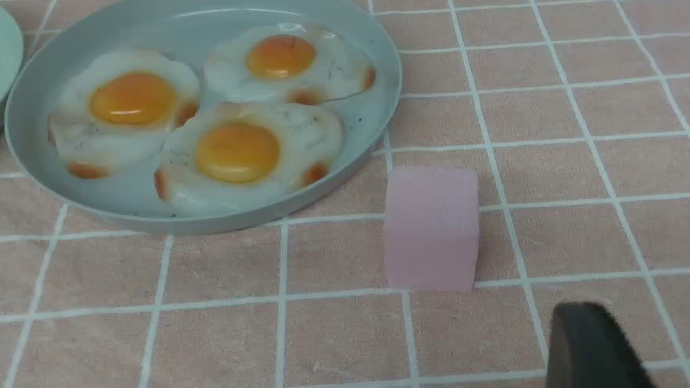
Question: How much farther into the scene does the surface at x=193, y=126 lie than the surface at x=436, y=340?
Answer: approx. 8.0 centimetres

Question: How much farther into the scene does the surface at x=252, y=110 lie than the surface at x=164, y=345?
Answer: approx. 7.9 centimetres

Question: How far away from the viewer does the surface at x=218, y=305 sit?
Answer: approx. 27.4 centimetres

Question: Along the viewing direction, how far away is the surface at x=518, y=362?
Answer: approx. 24.9 centimetres

Question: Estimate depth: the surface at x=82, y=214.
Answer: approx. 31.1 centimetres

Question: Could you work out the distance between the surface at x=193, y=126 and the surface at x=218, y=305?
Answer: approx. 10.1 centimetres

